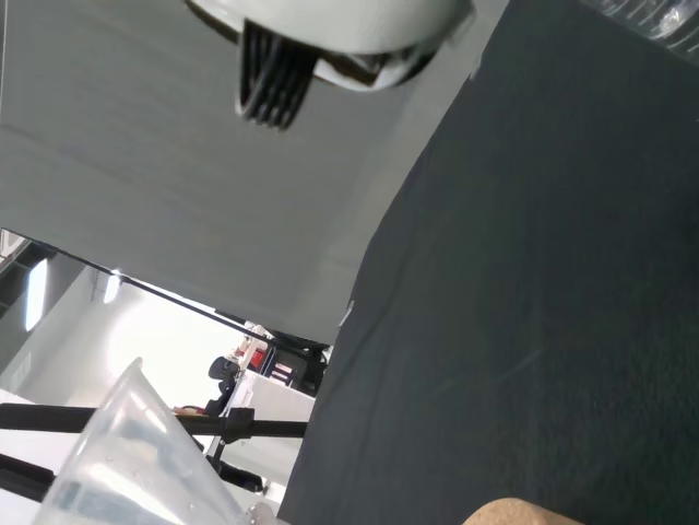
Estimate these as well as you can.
The estimated depth of the surface at (332, 435) from the camera is 59.3 cm.
Comparing the funnel seen at (135, 454) with the surface at (127, 144), the nearer to the camera is the funnel seen at (135, 454).
Checking the surface at (475, 94) against the surface at (22, 101), the farther from the camera turns out to be the surface at (22, 101).
The camera is separated from the surface at (55, 136) by 114.3 cm.
Of the surface at (380, 441) and the surface at (3, 70), nearest the camera position is the surface at (380, 441).
